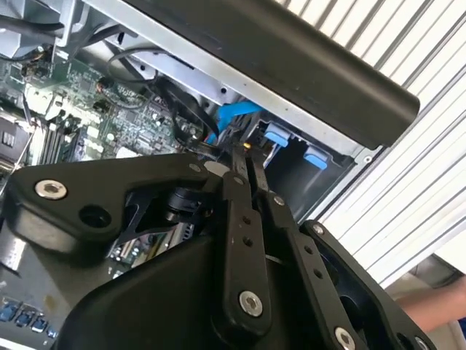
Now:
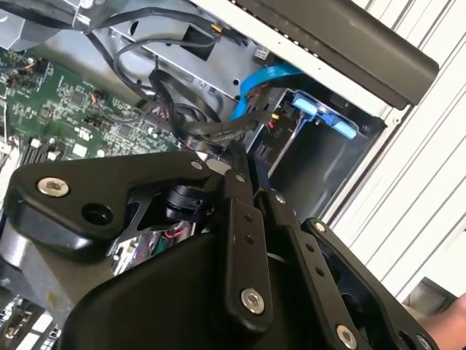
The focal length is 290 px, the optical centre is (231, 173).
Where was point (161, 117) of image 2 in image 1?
[163, 105]
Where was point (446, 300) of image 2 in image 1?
[453, 275]
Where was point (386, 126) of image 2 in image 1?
[356, 163]
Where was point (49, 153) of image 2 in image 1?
[66, 136]
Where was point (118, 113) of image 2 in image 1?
[123, 99]
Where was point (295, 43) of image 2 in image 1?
[262, 84]
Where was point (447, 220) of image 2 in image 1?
[454, 213]
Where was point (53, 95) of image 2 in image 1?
[64, 81]
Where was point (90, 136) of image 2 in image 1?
[101, 120]
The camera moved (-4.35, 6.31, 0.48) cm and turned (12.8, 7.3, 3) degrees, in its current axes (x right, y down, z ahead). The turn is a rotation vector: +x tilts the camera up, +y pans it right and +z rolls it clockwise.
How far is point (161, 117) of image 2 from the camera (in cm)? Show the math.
Match in image 1: (163, 105)
Lens distortion: small
Without the rotation = (163, 105) rotated by (-12.8, -7.3, -3) degrees = (123, 174)
Shift in y = 174 - 117 = 57 px
Pixels from centre = 174 - 173 = 1 px
Depth = (focal length * move down - pixels from centre * move ahead) / shift = (290 * 6.31 - 1 * 0.48) / 57 = (1829.9 - 0.48) / 57 = 1829.42 / 57 = 32.1 cm
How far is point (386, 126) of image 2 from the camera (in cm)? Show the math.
Match in image 1: (356, 163)
Lens distortion: small
Without the rotation = (356, 163) rotated by (-12.8, -7.3, -3) degrees = (317, 222)
Shift in y = 222 - 126 = 96 px
Pixels from centre = 222 - 173 = 49 px
Depth = (focal length * move down - pixels from centre * move ahead) / shift = (290 * 6.31 - 49 * 0.48) / 96 = (1829.9 - 23.52) / 96 = 1806.38 / 96 = 18.8 cm
